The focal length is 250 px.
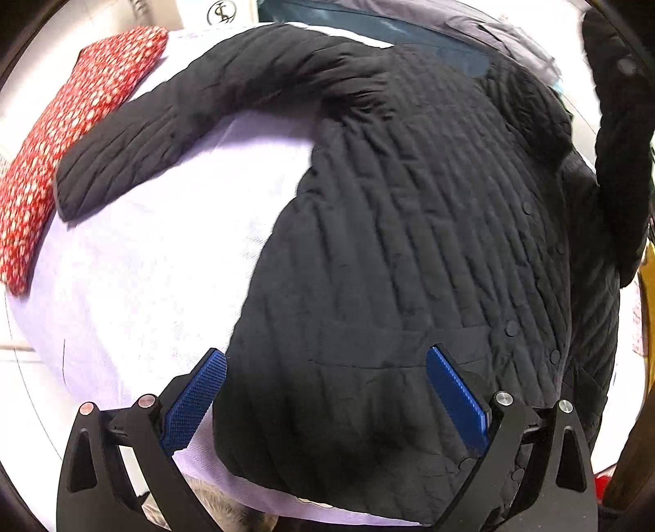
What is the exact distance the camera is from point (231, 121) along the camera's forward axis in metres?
0.26

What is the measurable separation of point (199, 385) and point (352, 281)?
130 mm

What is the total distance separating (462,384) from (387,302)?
0.11 m

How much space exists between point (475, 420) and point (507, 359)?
0.16m

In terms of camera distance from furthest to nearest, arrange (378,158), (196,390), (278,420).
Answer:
(378,158) > (278,420) > (196,390)

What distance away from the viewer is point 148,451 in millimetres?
41

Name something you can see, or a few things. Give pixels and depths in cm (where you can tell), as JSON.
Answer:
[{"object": "pale lilac sheet", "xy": [155, 286]}, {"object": "black quilted jacket", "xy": [409, 245], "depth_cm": 19.5}]

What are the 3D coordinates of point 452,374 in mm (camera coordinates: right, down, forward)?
(49, 39, 84)

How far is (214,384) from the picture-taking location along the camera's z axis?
3.93 inches

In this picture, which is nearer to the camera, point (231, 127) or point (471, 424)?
point (471, 424)

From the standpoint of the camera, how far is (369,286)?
7.33 inches

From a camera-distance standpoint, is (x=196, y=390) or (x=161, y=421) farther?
(x=196, y=390)

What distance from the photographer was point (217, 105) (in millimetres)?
215

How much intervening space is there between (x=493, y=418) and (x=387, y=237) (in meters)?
0.16

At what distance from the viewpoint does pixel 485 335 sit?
177 mm

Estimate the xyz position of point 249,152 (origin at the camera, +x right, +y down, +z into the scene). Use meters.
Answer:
(-0.088, -0.139, 0.252)

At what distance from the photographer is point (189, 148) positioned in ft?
0.82

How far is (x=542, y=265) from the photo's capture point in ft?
0.61
